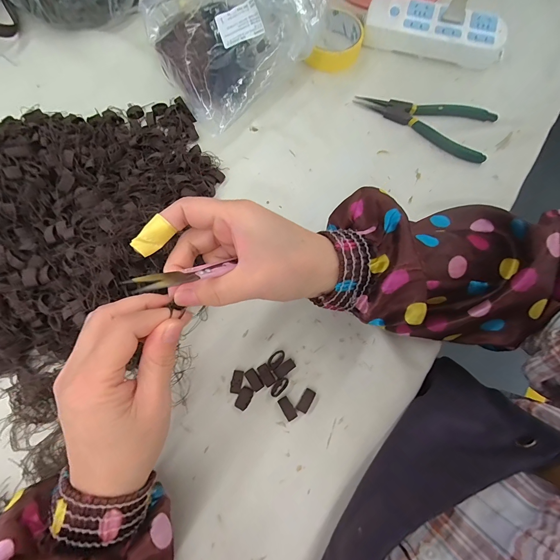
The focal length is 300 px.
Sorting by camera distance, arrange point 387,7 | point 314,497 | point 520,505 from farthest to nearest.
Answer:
point 387,7 > point 314,497 > point 520,505

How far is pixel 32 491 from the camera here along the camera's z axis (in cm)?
18.3

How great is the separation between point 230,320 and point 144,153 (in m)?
0.22

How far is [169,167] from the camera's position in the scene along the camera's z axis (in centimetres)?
31.8

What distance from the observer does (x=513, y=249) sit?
0.778 feet

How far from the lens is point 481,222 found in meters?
0.26

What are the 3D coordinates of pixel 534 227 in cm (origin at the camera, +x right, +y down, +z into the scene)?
(18.9, -3.9, 21.9)

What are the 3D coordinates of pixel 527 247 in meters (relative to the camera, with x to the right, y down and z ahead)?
(0.188, -0.025, 0.225)

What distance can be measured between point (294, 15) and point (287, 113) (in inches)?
3.70

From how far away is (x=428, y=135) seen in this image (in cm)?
36.5

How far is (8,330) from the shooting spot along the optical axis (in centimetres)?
26.2

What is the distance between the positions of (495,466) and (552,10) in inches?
24.18

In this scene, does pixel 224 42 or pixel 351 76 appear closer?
pixel 224 42

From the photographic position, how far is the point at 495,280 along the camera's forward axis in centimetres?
23.6

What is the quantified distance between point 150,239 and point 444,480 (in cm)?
25.2

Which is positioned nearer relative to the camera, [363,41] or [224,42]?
[224,42]

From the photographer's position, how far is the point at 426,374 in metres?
0.28

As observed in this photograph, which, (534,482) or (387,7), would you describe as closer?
(534,482)

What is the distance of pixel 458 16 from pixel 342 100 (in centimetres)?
18.2

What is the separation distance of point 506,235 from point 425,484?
7.92 inches

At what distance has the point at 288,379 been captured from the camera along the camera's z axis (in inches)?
11.07

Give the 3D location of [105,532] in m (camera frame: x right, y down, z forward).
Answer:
(-0.096, 0.140, 0.164)

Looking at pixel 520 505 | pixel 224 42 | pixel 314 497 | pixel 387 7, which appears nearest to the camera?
pixel 520 505
